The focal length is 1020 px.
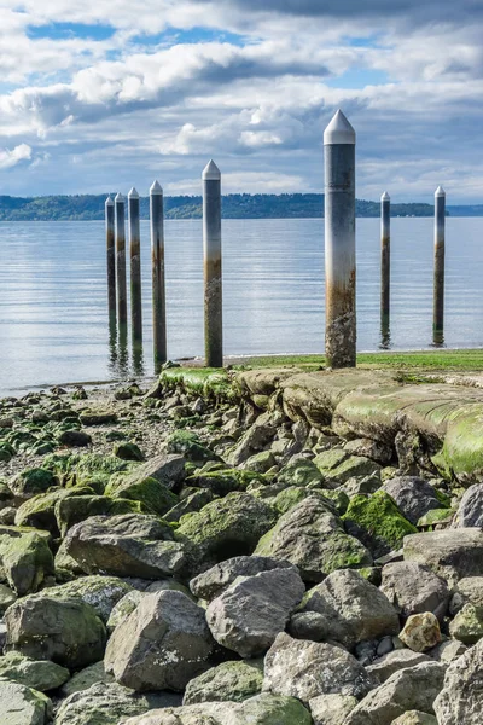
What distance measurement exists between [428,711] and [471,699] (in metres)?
0.45

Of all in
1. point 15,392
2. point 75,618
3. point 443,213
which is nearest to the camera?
point 75,618

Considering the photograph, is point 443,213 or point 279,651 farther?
point 443,213

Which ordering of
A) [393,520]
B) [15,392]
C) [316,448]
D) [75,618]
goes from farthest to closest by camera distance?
[15,392] → [316,448] → [393,520] → [75,618]

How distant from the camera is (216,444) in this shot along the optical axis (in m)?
13.7

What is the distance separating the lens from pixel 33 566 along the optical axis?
24.2 feet

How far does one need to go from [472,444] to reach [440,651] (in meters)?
3.62

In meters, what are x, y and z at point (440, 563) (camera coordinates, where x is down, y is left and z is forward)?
(1.20, -1.19, 6.12)

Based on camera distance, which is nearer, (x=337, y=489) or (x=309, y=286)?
(x=337, y=489)

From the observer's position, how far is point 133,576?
7.16 meters

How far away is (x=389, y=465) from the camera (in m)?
10.4

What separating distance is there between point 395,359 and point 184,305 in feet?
85.9

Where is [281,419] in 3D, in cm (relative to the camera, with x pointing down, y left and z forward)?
(74, -52, 1316)

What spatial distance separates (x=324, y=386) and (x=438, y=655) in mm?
6961

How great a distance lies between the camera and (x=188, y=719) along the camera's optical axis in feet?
15.8

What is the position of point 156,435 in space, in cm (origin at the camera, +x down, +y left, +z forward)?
(108, 126, 1516)

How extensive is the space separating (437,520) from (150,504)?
8.79 feet

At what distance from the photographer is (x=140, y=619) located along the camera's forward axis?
226 inches

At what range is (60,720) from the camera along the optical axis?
5238mm

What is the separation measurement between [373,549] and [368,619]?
159 centimetres

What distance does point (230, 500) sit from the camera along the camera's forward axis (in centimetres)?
774

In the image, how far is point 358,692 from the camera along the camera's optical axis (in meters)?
4.96
